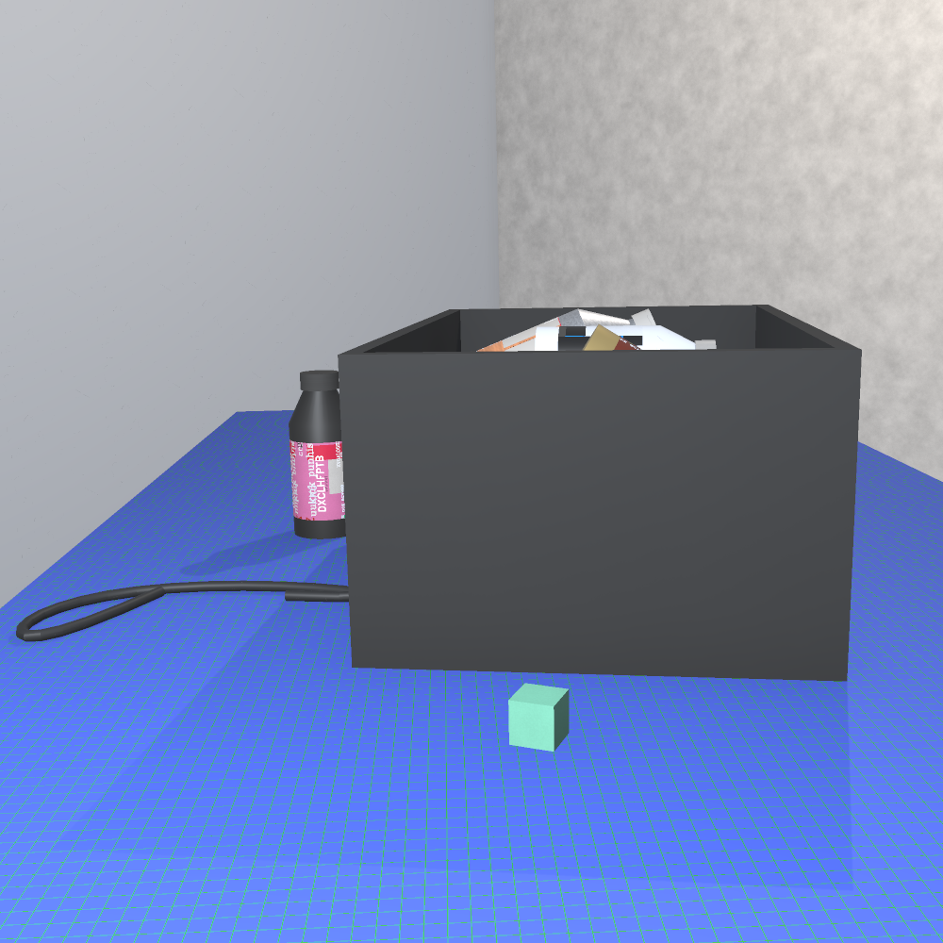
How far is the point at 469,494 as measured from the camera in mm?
595

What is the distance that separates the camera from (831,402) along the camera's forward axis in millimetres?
561

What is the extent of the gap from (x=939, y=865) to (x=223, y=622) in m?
0.433

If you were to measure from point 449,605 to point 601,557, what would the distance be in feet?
0.278

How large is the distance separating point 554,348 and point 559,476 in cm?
18.3

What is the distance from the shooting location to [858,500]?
98.4cm

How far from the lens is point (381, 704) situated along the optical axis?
0.572m

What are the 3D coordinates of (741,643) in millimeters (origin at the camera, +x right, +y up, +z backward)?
(139, -89, -591)

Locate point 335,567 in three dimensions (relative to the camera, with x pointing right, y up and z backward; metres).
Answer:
(-0.097, -0.068, -0.817)

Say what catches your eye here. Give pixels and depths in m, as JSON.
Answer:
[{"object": "block", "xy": [538, 717], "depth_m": 0.515}]

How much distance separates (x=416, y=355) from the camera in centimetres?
58.4

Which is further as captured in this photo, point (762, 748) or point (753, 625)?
point (753, 625)

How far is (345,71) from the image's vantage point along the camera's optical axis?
11.599 ft

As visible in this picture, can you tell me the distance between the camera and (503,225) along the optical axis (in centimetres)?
401.9

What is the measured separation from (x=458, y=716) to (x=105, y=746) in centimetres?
16.6

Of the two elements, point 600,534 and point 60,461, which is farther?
point 60,461

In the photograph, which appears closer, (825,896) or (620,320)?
(825,896)

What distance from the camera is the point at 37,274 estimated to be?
2992 millimetres
